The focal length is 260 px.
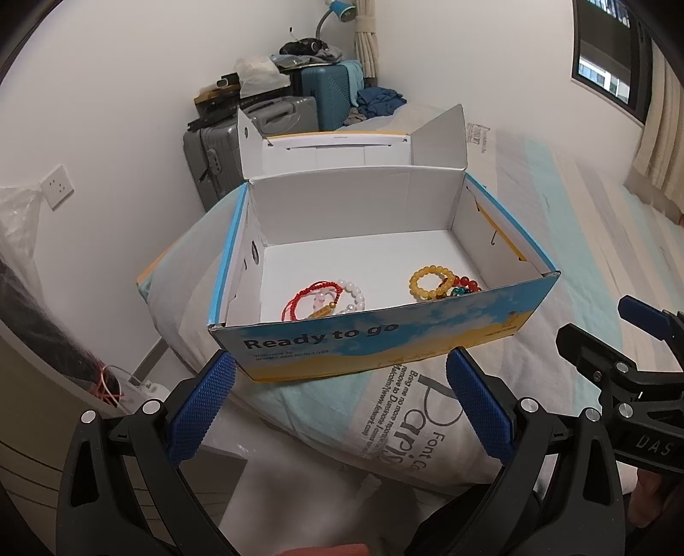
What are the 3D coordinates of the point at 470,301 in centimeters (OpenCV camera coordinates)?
(10.9, 1.6, 20.1)

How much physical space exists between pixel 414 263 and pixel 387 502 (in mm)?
701

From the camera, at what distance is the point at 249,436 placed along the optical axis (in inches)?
27.97

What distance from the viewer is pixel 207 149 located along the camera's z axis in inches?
24.30

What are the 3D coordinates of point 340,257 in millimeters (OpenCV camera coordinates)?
(2, -36, 386)

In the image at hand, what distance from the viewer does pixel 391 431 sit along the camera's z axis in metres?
0.246

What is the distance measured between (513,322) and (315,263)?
0.913ft

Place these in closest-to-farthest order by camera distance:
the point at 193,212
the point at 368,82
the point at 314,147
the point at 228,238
the point at 228,238 → the point at 314,147 → the point at 193,212 → the point at 368,82

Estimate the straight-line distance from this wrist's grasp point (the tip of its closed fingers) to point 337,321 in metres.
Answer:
0.058

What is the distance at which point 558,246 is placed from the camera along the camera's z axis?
41.5cm

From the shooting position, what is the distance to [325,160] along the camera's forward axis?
0.530 m

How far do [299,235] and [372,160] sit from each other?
28.0cm

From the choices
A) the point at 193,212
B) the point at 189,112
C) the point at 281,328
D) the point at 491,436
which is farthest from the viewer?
the point at 193,212

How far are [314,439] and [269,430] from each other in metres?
0.553

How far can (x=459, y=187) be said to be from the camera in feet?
1.223

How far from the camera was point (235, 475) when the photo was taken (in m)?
0.596

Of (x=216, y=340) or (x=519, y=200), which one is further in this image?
(x=519, y=200)

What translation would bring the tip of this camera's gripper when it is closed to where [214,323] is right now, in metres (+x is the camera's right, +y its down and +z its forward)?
(-0.092, -0.004, 0.048)

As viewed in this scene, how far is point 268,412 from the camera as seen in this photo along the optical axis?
30.5 cm

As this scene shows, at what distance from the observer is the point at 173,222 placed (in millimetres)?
760

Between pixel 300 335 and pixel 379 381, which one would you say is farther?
pixel 379 381

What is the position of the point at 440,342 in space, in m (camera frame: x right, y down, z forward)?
(0.104, 0.063, 0.253)

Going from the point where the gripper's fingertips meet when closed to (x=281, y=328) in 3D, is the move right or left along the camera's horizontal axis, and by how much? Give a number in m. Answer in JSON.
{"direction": "left", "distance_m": 0.041}

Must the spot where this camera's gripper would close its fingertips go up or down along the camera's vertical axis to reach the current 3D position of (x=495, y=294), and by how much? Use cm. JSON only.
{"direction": "up", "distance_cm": 2.4}

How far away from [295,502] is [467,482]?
2.010 ft

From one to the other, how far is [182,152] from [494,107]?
1.290 meters

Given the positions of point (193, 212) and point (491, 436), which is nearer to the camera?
point (491, 436)
